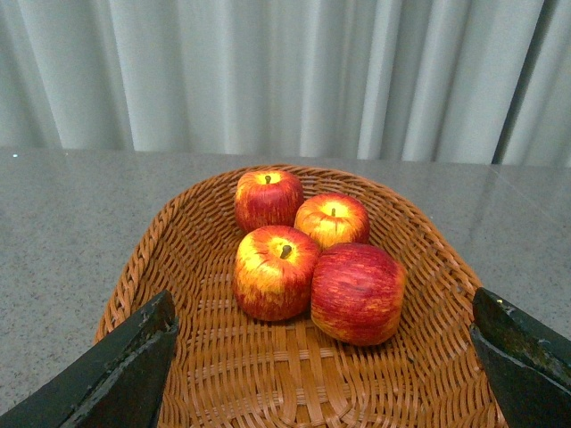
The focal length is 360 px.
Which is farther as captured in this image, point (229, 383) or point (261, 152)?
point (261, 152)

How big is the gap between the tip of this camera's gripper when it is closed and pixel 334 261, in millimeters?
137

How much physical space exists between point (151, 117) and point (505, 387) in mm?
635

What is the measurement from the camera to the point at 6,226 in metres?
0.409

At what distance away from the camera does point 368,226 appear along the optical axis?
11.95 inches

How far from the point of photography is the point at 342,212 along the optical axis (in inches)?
11.90

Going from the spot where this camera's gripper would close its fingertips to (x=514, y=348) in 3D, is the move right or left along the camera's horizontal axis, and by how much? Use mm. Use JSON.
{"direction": "right", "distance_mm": 43}

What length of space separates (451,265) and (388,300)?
0.067 m

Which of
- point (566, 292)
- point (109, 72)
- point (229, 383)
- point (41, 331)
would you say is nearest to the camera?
point (229, 383)

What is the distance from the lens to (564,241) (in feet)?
1.352

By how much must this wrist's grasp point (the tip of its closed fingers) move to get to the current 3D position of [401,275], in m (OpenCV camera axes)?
(0.067, 0.019, 0.136)

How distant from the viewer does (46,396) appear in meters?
0.061

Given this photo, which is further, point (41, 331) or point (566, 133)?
point (566, 133)

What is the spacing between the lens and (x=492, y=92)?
57.4 centimetres

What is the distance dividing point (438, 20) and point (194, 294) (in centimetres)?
52.3

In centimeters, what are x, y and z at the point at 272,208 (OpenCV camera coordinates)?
(-1.2, -1.0, 32.4)

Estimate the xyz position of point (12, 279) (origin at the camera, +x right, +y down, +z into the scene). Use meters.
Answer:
(-0.255, 0.056, 0.328)

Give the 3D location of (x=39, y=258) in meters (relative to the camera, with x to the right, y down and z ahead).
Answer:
(-0.249, 0.040, 0.358)

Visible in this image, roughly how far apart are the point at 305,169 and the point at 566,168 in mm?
533

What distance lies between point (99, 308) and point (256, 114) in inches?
16.87

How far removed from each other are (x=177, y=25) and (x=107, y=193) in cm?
29.6

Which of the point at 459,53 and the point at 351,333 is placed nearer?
the point at 351,333

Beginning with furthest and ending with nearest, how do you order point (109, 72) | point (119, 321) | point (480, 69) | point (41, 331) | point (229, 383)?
1. point (109, 72)
2. point (480, 69)
3. point (41, 331)
4. point (229, 383)
5. point (119, 321)

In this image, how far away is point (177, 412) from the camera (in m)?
0.202

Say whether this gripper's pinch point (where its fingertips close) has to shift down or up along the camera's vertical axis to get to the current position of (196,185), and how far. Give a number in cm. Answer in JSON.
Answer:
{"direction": "up", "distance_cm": 5.2}

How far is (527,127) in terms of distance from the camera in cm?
60.7

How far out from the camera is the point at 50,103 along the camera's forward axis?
1.956 feet
